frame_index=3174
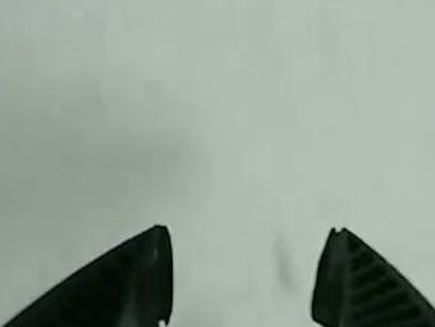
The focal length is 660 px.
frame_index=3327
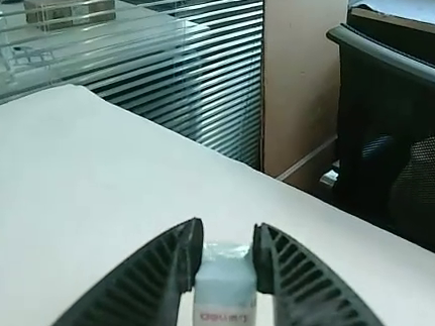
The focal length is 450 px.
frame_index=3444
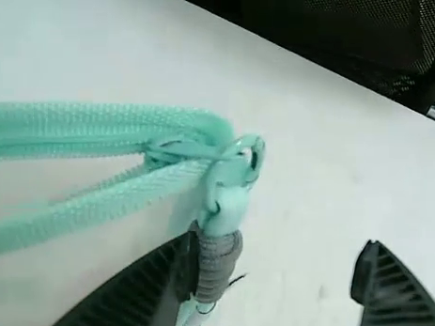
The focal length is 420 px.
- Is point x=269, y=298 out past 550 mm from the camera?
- No.
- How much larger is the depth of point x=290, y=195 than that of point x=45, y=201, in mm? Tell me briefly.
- by 55 mm
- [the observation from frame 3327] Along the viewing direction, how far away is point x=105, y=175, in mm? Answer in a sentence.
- It's roughly 568 mm from the lens.
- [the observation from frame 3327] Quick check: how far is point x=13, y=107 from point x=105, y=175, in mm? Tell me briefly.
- Just about 222 mm.
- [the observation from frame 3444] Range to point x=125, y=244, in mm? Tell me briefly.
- Roughly 310 mm from the viewpoint.
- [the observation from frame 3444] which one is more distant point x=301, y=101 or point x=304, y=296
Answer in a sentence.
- That would be point x=301, y=101.
